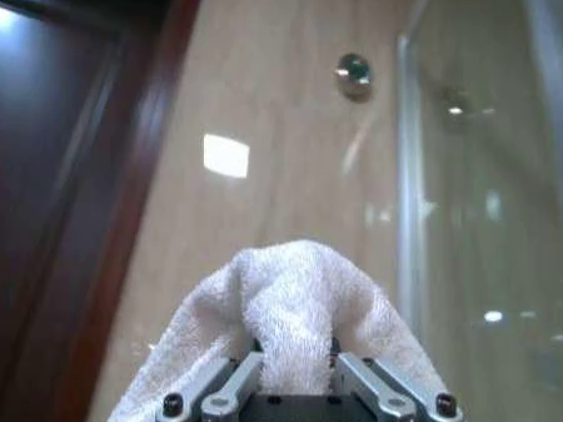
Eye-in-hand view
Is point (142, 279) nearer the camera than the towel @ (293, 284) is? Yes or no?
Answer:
No.
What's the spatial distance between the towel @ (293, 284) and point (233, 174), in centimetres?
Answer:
That's roughly 65.5 centimetres.
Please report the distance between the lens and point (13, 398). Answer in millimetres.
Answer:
It's roughly 708 millimetres from the lens.
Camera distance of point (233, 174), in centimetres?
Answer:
Its depth is about 84.5 centimetres.
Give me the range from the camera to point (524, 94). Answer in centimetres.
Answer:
Maybe 57.9 centimetres.
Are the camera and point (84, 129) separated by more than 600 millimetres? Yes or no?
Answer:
Yes.
